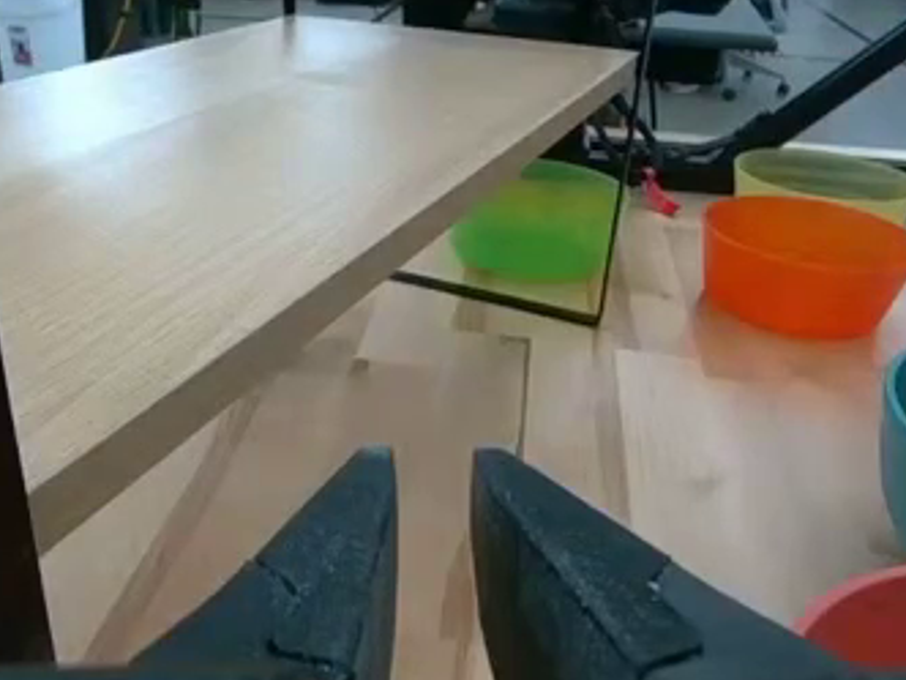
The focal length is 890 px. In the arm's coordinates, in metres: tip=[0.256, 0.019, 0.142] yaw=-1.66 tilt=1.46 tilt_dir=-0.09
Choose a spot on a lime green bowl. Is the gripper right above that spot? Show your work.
Lime green bowl: pixel (538, 236)
Where the gripper would land: (430, 541)
Offset right in the picture ≈ 0.102 m
Offset up in the picture ≈ 0.412 m
Picture right, in the arm's axes = (cos(yaw), sin(yaw)) = (cos(-1.66), sin(-1.66)) = (-0.089, -0.996)
Picture up, in the arm's axes = (-sin(yaw), cos(yaw)) = (0.996, -0.089)
Move = offset right × picture right + offset up × picture up = 0.102 × (-0.089, -0.996) + 0.412 × (0.996, -0.089) = (0.401, -0.138) m
New position = tip + move = (0.256, 0.019) + (0.401, -0.138) = (0.657, -0.119) m
Length of the move = √(0.401² + (-0.138)²) = 0.424 m
Lined up (within 0.02 m)? 0.424 ≥ 0.02, so no
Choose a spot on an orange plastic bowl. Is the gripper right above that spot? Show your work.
Orange plastic bowl: pixel (798, 285)
Where the gripper would land: (430, 541)
Offset right in the picture ≈ 0.229 m
Offset up in the picture ≈ 0.345 m
Picture right, in the arm's axes = (cos(yaw), sin(yaw)) = (cos(-1.66), sin(-1.66)) = (-0.089, -0.996)
Picture up, in the arm's axes = (-sin(yaw), cos(yaw)) = (0.996, -0.089)
Move = offset right × picture right + offset up × picture up = 0.229 × (-0.089, -0.996) + 0.345 × (0.996, -0.089) = (0.323, -0.259) m
New position = tip + move = (0.256, 0.019) + (0.323, -0.259) = (0.579, -0.240) m
Length of the move = √(0.323² + (-0.259)²) = 0.414 m
Lined up (within 0.02 m)? 0.414 ≥ 0.02, so no
